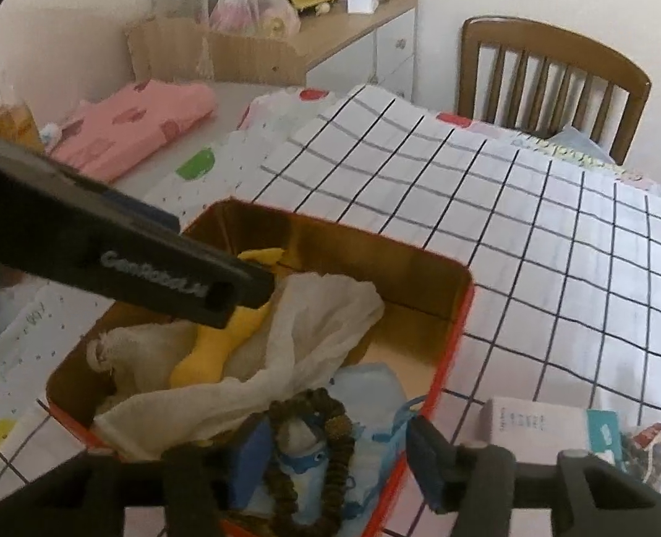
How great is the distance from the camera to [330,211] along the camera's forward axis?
1.309 feet

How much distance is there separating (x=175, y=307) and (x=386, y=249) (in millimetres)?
177

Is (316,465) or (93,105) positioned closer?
(316,465)

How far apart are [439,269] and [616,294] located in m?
0.17

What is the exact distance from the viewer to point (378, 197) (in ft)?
1.34

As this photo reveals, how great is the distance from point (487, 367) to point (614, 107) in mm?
893

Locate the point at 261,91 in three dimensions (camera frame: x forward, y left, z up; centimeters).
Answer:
(60.4, 9.6, 24.7)

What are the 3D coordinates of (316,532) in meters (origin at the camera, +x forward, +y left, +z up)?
(0.191, 0.007, -0.123)

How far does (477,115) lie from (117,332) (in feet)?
3.59

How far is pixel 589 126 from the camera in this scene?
36.56 inches

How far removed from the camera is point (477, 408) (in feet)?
0.84

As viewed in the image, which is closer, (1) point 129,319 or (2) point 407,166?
(1) point 129,319

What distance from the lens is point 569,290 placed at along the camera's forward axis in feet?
1.06

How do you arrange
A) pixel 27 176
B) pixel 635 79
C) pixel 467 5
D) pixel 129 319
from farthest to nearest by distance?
pixel 467 5 > pixel 635 79 > pixel 129 319 > pixel 27 176

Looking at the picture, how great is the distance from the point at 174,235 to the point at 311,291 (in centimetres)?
16.5

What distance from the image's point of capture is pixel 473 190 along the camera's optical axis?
415 millimetres

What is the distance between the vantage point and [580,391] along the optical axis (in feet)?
0.85

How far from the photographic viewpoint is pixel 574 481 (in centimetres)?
7.0

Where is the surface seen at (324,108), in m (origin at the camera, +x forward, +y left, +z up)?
(0.557, 0.008, 0.202)

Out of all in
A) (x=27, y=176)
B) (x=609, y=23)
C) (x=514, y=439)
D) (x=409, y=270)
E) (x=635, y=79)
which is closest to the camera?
(x=27, y=176)

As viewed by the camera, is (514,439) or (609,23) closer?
(514,439)

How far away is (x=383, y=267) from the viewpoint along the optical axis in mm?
292

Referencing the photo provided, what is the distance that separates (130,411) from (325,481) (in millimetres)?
104
